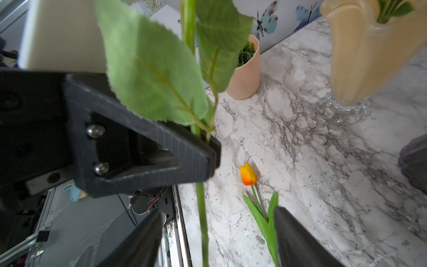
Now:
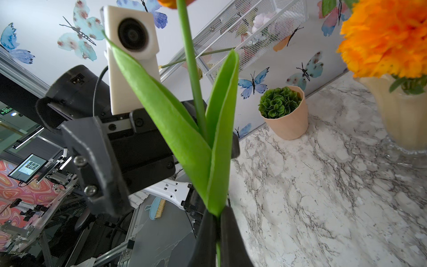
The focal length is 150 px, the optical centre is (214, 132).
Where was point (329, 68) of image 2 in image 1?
[282, 26]
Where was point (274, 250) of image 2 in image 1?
[220, 213]
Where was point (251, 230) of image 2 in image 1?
[198, 196]
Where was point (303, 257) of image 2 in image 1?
[248, 215]
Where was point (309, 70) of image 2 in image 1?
[264, 23]
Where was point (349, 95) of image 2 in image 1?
[298, 54]
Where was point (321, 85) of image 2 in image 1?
[272, 44]
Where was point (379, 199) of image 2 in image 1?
[315, 153]
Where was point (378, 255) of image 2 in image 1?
[310, 202]
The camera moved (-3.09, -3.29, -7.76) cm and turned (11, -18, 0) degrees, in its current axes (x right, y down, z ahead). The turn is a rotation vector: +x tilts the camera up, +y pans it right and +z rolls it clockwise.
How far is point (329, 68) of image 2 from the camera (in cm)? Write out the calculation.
Same point in image 1: (282, 26)
Lens distortion: small, but non-square pixels can throw off triangulation
Estimated depth ≈ 56.6 cm
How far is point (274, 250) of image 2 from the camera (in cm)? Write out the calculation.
Same point in image 1: (220, 213)
Lens distortion: small, but non-square pixels can throw off triangulation
Estimated depth ≈ 35.9 cm
